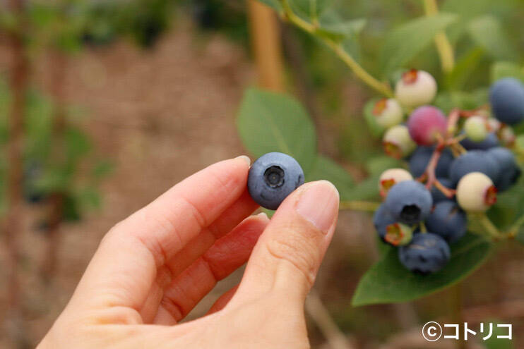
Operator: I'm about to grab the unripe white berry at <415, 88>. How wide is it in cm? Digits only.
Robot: 1.4
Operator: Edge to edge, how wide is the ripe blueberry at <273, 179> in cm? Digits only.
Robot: 1.7
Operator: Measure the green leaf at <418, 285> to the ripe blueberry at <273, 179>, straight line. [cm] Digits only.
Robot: 5.4
